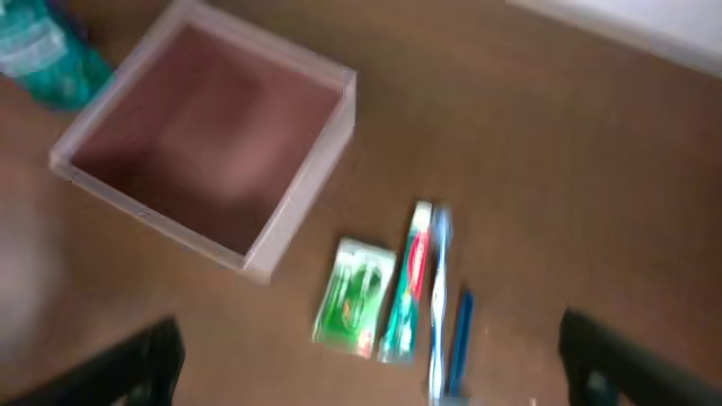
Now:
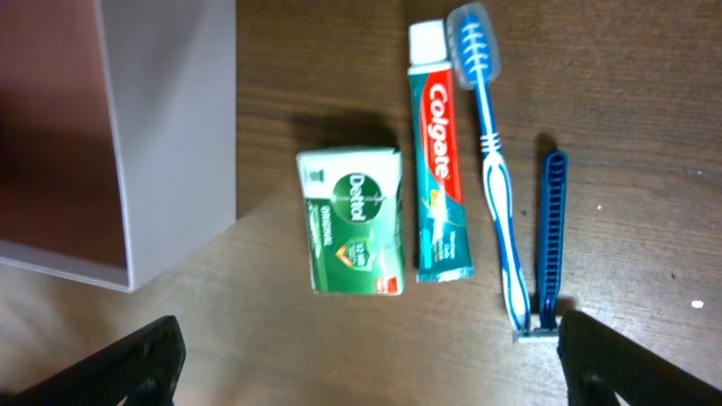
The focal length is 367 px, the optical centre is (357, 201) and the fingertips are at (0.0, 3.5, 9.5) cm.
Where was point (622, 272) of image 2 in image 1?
[495, 376]
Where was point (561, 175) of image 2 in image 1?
[469, 313]
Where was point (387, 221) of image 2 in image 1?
[377, 303]
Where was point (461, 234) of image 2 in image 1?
[413, 333]
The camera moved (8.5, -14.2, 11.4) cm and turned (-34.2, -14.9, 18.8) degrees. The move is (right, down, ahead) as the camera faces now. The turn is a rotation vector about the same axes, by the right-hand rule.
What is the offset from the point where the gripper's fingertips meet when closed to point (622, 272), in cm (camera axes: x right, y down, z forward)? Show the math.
Same point in image 1: (495, 376)
Lens distortion: small
With the camera's turn undone = (495, 376) rotated by (34.2, 14.9, -18.8) degrees = (625, 80)
Disparity in y = 80 - 272 = -192 px
Pixels from centre = 80 - 201 = -121 px
Depth = (focal length × move down - pixels from centre × move ahead) / disparity = (367 × (-14.2) - (-121) × 11.4) / (-192) = (-5211.4 - (-1379.4)) / (-192) = -3832 / (-192) = 20.0 cm
Right of the camera = (x - centre x) × depth / focal length = (622 - 357) × 20.0 / 367 = 14.4 cm
Down from the camera = (y - centre y) × depth / focal length = (272 - 201) × 20.0 / 367 = 3.9 cm
Offset = (right, down, depth) - fingertips = (14.4, 3.9, 20.0) - (0.0, 3.5, 9.5) = (14.4, 0.4, 10.5) cm
Between the fingers? no
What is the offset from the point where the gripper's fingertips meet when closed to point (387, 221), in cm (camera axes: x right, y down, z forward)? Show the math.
Same point in image 1: (377, 303)
Lens distortion: small
With the camera's turn undone = (377, 303) rotated by (34.2, 14.9, -18.8) degrees = (476, 48)
Disparity in y = 48 - 221 = -173 px
Pixels from centre = 48 - 201 = -153 px
Depth = (focal length × move down - pixels from centre × move ahead) / disparity = (367 × (-14.2) - (-153) × 11.4) / (-173) = (-5211.4 - (-1744.2)) / (-173) = -3467.2 / (-173) = 20.0 cm
Right of the camera = (x - centre x) × depth / focal length = (387 - 357) × 20.0 / 367 = 1.6 cm
Down from the camera = (y - centre y) × depth / focal length = (221 - 201) × 20.0 / 367 = 1.1 cm
Offset = (right, down, depth) - fingertips = (1.6, 1.1, 20.0) - (0.0, 3.5, 9.5) = (1.6, -2.4, 10.5) cm
Between the fingers? no
